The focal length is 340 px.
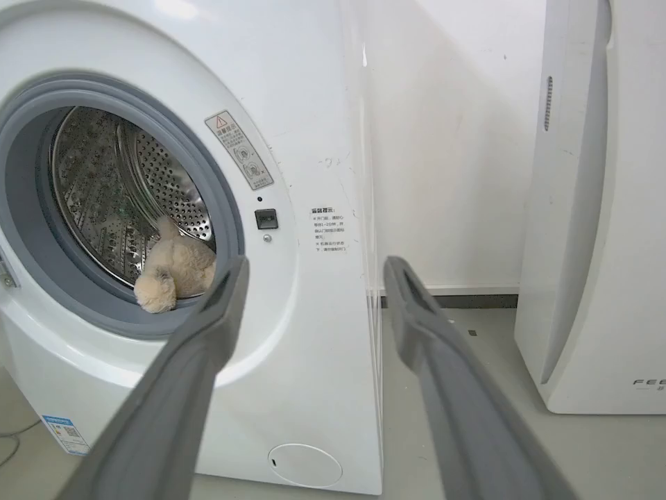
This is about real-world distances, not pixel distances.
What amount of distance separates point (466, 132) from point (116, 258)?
2.435ft

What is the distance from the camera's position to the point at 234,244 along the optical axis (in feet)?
1.241

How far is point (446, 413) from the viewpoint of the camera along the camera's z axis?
7.1 cm

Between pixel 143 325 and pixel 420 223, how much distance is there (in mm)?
654

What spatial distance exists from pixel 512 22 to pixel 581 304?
53.1 cm

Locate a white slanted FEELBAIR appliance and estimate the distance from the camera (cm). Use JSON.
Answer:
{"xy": [637, 207], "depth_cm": 44.3}

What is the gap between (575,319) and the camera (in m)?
0.559

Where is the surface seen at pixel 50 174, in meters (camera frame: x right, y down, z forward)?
(-0.410, -0.110, 0.460)

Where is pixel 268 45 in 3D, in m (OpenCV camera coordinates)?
(-0.052, -0.167, 0.272)

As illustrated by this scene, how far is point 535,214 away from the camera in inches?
24.84

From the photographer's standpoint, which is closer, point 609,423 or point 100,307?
point 100,307

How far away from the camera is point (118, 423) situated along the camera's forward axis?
59 millimetres

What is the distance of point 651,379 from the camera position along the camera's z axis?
0.572 meters

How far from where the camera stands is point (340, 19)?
0.856 ft

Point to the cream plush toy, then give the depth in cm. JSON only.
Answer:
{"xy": [172, 274], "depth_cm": 53.9}

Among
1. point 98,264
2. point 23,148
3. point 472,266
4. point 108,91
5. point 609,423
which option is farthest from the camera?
point 472,266

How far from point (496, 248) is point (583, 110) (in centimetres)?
45.9

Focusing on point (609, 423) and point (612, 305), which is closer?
point (612, 305)

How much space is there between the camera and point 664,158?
1.361 feet

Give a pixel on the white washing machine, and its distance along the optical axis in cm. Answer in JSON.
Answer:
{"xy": [311, 334], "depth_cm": 39.6}
